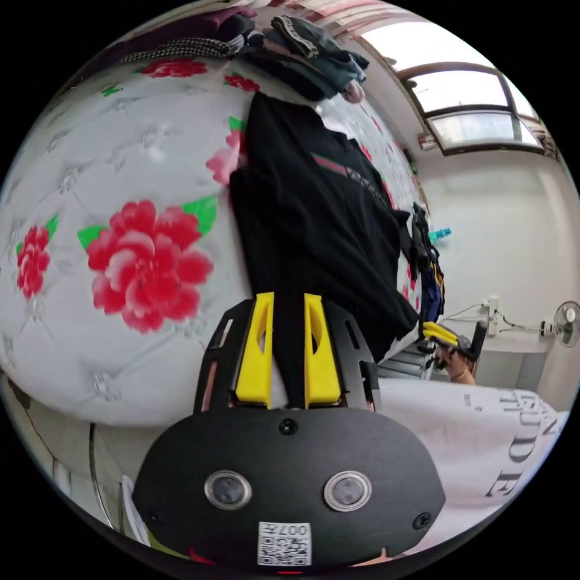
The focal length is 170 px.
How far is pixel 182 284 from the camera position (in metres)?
0.127

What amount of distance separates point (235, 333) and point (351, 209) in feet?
0.918

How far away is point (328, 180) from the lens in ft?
0.769

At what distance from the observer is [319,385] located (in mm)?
64

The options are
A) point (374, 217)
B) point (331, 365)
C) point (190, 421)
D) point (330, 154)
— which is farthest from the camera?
point (374, 217)

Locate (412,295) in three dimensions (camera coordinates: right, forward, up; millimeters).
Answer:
(492, 593, -2)

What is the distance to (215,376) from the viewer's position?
6.5 centimetres

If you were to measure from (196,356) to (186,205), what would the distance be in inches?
5.38

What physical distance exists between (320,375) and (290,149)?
26.4cm

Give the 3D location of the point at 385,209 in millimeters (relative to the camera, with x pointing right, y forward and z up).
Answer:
(233, 356, 215)

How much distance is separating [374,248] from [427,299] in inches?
28.00

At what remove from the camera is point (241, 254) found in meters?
0.161

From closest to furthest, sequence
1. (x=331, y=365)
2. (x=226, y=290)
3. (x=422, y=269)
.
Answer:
(x=331, y=365) → (x=226, y=290) → (x=422, y=269)

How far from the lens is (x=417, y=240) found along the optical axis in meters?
0.614

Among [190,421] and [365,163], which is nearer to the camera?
[190,421]

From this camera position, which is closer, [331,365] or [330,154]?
[331,365]

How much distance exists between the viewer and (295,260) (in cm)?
18.8

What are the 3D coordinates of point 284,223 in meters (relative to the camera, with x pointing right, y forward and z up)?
(-0.009, 0.172, 0.077)

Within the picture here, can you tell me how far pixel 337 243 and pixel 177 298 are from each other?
19.0 cm

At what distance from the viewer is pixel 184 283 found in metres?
0.128

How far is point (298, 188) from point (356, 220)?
0.132m

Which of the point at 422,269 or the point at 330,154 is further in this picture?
the point at 422,269

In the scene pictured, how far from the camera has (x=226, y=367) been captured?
6.9cm
